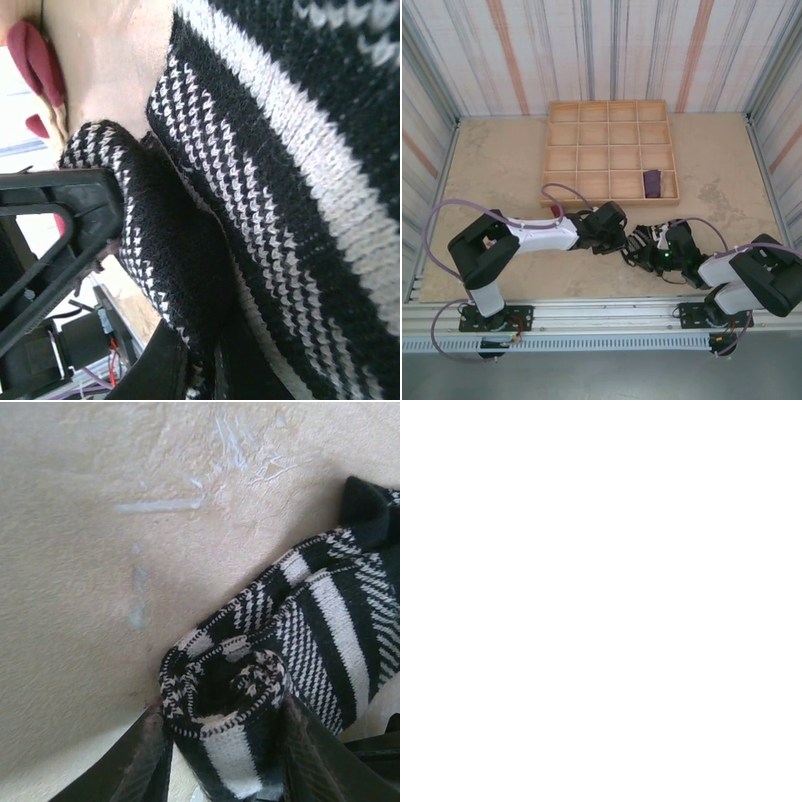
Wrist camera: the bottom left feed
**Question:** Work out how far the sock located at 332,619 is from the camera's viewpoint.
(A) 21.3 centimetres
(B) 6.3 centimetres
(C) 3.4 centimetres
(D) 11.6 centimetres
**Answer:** (D) 11.6 centimetres

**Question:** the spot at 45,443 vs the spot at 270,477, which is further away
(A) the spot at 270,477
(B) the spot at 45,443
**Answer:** (A) the spot at 270,477

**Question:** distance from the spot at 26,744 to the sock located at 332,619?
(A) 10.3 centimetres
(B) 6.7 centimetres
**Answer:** (A) 10.3 centimetres

